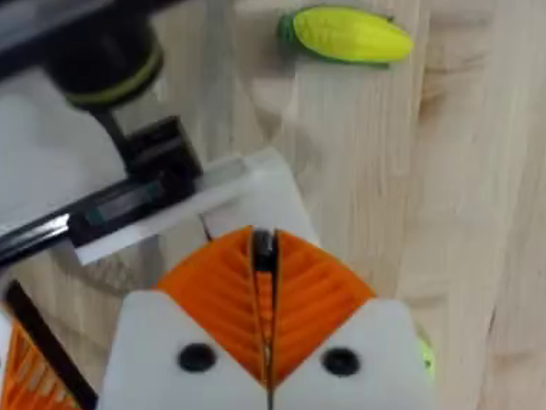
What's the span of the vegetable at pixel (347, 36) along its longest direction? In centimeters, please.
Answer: 8.8 centimeters
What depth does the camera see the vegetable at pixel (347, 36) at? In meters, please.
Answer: 0.331 meters
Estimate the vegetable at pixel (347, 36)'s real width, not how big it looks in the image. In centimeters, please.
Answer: 3.3 centimeters
